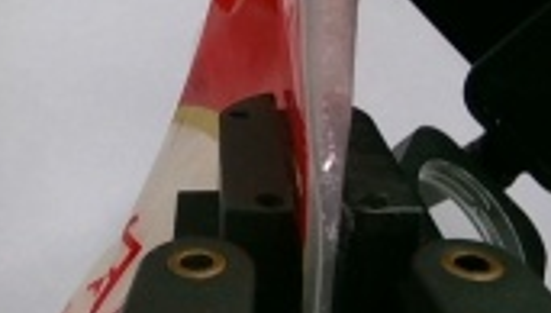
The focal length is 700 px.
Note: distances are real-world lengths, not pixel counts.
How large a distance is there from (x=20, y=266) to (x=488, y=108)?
0.190 m

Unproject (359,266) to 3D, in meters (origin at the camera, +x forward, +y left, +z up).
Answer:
(0.083, -0.010, -0.013)

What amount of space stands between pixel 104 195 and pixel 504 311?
22.0 cm

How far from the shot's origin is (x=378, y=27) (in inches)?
19.40

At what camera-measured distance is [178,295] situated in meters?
0.070

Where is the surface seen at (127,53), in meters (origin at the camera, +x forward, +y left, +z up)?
(0.322, 0.070, 0.048)

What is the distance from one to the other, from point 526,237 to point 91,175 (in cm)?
17.3

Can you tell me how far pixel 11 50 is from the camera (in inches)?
11.02

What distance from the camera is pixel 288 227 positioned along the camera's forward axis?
3.32 inches

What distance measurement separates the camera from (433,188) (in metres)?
0.278

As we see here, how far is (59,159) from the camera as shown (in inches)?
10.47

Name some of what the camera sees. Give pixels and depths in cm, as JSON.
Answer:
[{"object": "red-and-white plastic pouch", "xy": [330, 1], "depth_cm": 9.1}]

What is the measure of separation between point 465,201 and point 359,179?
207 millimetres

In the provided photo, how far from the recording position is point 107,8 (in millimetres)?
330

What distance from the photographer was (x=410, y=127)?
1.463 ft
